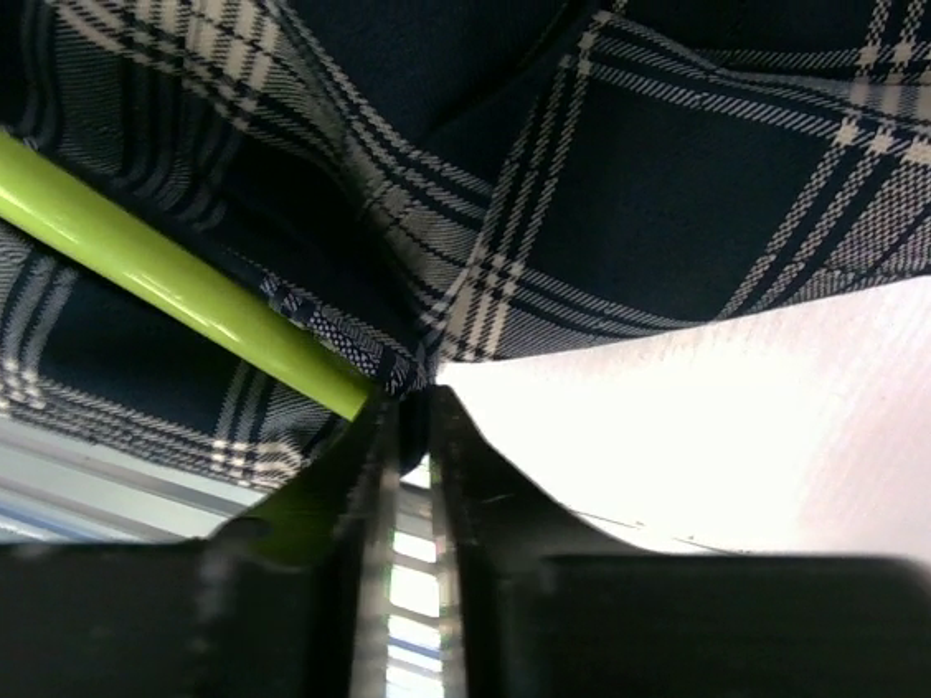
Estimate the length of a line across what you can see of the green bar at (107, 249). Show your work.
Real size ≈ 1.4 cm
Endpoints: (94, 270), (129, 214)
Size in the image = √((129 - 94)² + (270 - 214)²) = 66 px
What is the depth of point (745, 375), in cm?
17.4
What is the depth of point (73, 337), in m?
0.152
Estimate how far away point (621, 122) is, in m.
0.139
